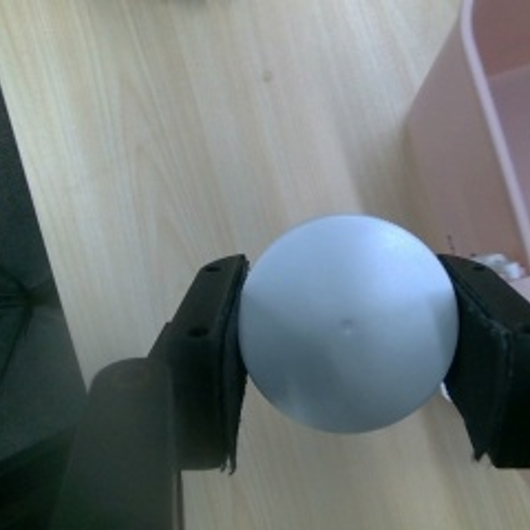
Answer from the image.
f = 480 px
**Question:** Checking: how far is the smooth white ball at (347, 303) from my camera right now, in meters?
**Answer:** 0.085 m

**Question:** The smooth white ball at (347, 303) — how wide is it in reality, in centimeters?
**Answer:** 3.9 cm

